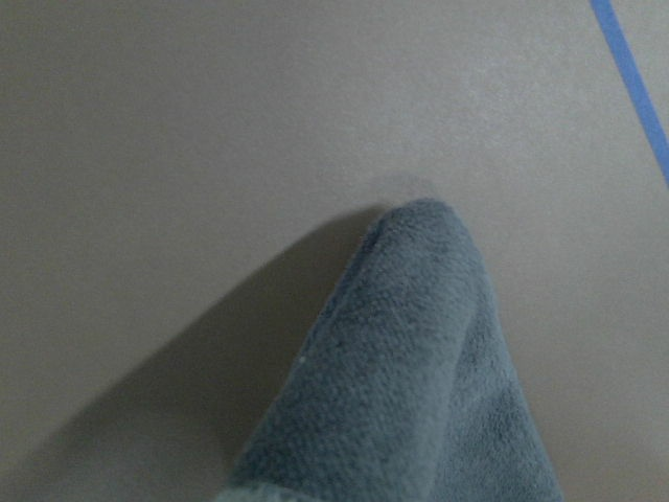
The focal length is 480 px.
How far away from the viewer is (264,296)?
16.0cm

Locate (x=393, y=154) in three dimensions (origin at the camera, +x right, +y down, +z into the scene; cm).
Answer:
(2.1, -3.4, 17.3)

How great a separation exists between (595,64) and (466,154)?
2.98 inches

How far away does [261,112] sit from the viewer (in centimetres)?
15.3

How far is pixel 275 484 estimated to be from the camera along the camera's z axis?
0.106m

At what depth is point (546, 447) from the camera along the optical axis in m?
0.218

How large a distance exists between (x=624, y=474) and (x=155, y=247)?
0.816 feet

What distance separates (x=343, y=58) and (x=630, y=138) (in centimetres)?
14.2

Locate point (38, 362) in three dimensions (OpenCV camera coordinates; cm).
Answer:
(-8.5, 3.2, 13.8)

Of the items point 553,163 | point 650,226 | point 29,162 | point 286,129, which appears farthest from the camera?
point 650,226

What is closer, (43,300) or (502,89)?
(43,300)

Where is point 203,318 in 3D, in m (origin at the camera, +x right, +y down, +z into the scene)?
(-0.042, 0.022, 0.153)

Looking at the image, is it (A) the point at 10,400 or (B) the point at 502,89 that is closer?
(A) the point at 10,400

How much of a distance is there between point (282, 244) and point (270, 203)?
1.4 cm

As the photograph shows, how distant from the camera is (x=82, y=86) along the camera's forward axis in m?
0.134

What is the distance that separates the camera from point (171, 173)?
145 mm

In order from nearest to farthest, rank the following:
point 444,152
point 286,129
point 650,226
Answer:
point 286,129 < point 444,152 < point 650,226

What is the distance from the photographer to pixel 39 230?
13.4 cm

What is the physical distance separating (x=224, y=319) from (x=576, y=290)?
0.507ft

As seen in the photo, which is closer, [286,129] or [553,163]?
[286,129]

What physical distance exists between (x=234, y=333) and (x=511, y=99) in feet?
0.450

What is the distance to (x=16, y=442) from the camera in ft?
0.451

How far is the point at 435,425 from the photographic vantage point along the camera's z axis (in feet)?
0.416
